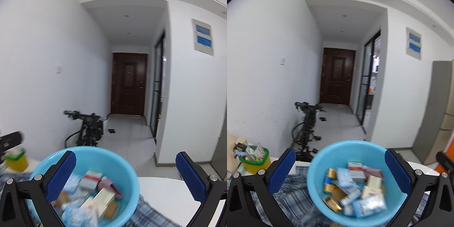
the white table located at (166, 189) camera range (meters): 0.36
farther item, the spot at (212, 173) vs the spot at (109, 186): spot at (212, 173)
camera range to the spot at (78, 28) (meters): 1.35
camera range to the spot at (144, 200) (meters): 0.31
